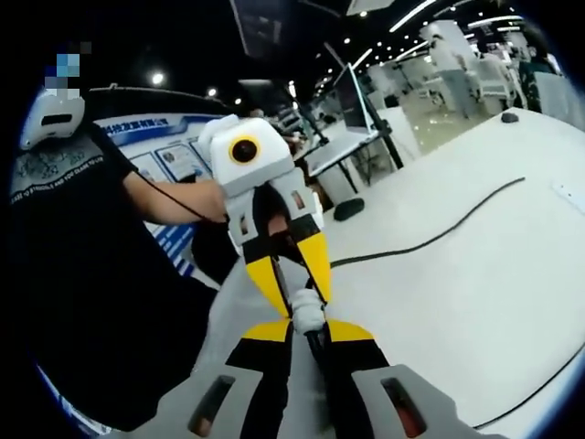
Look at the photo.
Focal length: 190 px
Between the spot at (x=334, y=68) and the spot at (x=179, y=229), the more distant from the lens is the spot at (x=334, y=68).
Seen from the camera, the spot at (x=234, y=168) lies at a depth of 15.9 cm.
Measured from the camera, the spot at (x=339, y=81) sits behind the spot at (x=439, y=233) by 25.8 cm.
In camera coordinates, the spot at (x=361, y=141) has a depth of 53.0 cm.
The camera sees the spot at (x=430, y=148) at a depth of 211.5 cm.
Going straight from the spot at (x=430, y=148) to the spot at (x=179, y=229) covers 313.7 cm.
